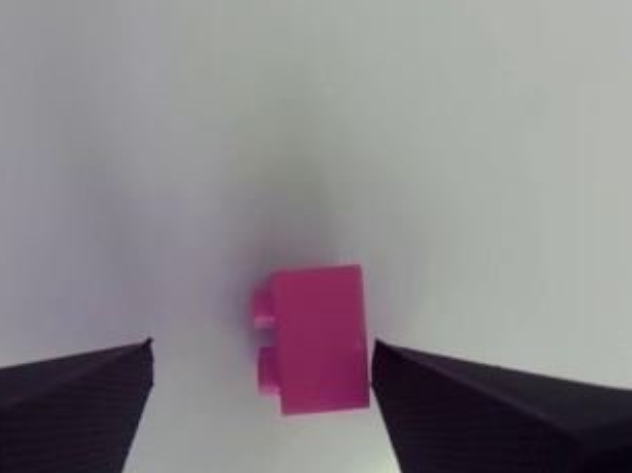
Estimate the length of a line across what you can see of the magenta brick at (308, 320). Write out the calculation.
Actual size: about 3.1 cm
Opposite edges: (304, 269), (316, 411)
Size in pixels = sqrt((316 - 304)^2 + (411 - 269)^2) = 143 px
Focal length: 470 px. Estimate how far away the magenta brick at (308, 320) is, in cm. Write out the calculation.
Distance from the camera = focal length * actual size / size in pixels = 470 * 3.1 / 143 = 10.2 cm
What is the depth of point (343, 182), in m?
0.131
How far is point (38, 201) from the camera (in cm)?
13.0
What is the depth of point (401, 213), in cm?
13.0
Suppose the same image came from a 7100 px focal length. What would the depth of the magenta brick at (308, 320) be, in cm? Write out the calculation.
Distance from the camera = focal length * actual size / size in pixels = 7100 * 3.1 / 143 = 153.9 cm
